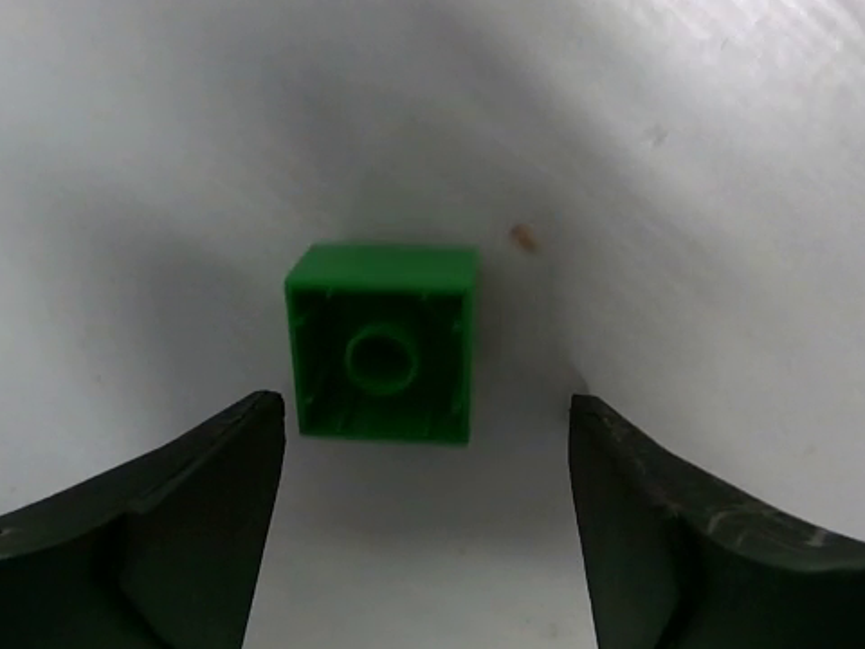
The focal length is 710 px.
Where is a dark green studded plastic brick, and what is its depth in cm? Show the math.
Position in the image: (379, 314)
Endpoints: (375, 438), (382, 246)
Apparent span = √((382 - 375)² + (438 - 246)²) = 192 px
Physical span ≈ 3.7 cm
Depth = focal length × physical span / apparent span = 710 × 3.7 / 192 = 13.7 cm
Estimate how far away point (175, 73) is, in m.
0.13
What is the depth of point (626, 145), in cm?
12.6
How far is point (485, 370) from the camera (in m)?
0.15
